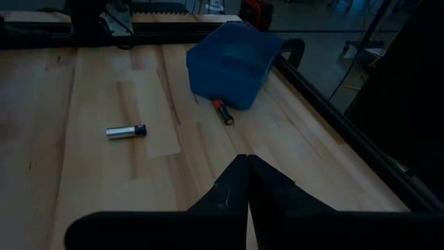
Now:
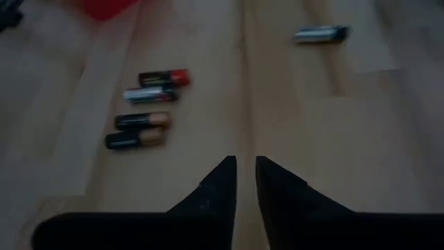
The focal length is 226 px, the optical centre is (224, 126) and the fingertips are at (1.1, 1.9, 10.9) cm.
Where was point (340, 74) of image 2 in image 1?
[140, 160]
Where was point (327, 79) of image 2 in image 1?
[129, 165]
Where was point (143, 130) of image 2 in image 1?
out of view
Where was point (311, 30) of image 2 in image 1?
[119, 128]
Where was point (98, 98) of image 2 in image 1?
out of view
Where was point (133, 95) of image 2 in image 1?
out of view
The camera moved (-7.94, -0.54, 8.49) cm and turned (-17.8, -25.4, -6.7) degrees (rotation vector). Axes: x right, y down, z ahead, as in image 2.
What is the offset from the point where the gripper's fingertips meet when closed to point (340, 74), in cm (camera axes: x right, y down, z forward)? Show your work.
Same point in image 1: (140, 160)
Lens distortion: small
With the camera's turn undone = (140, 160) rotated by (17.8, 25.4, 6.7) degrees = (245, 85)
Parallax in x = 245 - 340 = -95 px
Pixels from centre = 245 - 224 = 21 px
Depth = (focal length * move right - pixels from centre * move ahead) / parallax = (226 * (-7.94) - 21 * 8.49) / (-95) = (-1794.44 - 178.29) / (-95) = -1972.73 / (-95) = 20.8 cm
Right of the camera: about 10.9 cm
Down from the camera: about -4.7 cm
From the fingertips = (right, down, depth) - fingertips = (10.9, -4.7, 20.8) - (1.1, 1.9, 10.9) = (9.8, -6.6, 9.9) cm
Would closing now pinch that exact spot? no
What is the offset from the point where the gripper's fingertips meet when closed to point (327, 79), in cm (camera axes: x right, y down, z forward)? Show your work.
Same point in image 1: (129, 165)
Lens distortion: small
With the camera's turn undone = (129, 165) rotated by (17.8, 25.4, 6.7) degrees = (235, 88)
Parallax in x = 235 - 327 = -92 px
Pixels from centre = 235 - 224 = 11 px
Depth = (focal length * move right - pixels from centre * move ahead) / parallax = (226 * (-7.94) - 11 * 8.49) / (-92) = (-1794.44 - 93.39) / (-92) = -1887.83 / (-92) = 20.5 cm
Right of the camera = (x - centre x) * depth / focal length = (327 - 224) * 20.5 / 226 = 9.3 cm
Down from the camera = (y - centre y) * depth / focal length = (79 - 126) * 20.5 / 226 = -4.3 cm
From the fingertips = (right, down, depth) - fingertips = (9.3, -4.3, 20.5) - (1.1, 1.9, 10.9) = (8.2, -6.2, 9.6) cm
Would closing now pinch that exact spot? no
